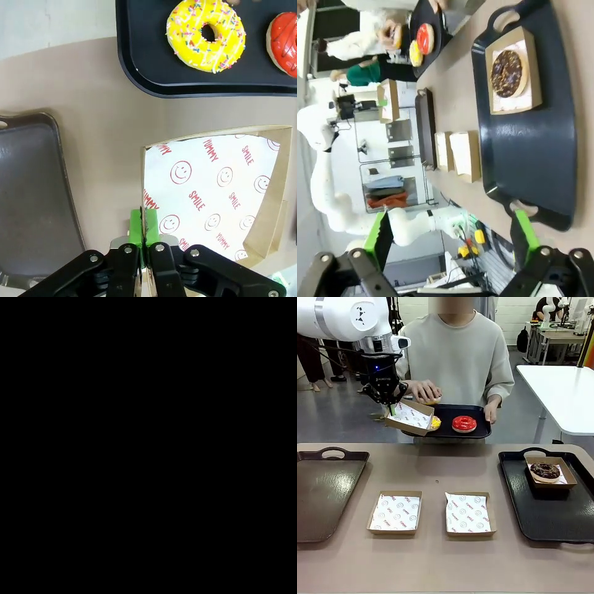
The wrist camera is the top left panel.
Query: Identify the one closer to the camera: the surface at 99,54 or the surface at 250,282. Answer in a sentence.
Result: The surface at 250,282 is nearer the lens.
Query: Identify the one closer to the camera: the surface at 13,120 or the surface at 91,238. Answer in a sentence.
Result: The surface at 13,120 is nearer the lens.
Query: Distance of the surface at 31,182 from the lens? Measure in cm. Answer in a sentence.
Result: I'd estimate 36.2 cm.
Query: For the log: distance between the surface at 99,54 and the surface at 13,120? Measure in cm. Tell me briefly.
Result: About 17.9 cm.
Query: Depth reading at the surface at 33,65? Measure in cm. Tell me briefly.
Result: Somewhere near 32.5 cm.
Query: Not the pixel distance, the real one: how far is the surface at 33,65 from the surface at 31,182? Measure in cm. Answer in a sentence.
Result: That's roughly 20.4 cm.
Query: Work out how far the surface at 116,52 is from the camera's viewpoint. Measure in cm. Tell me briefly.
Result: Somewhere near 33.6 cm.
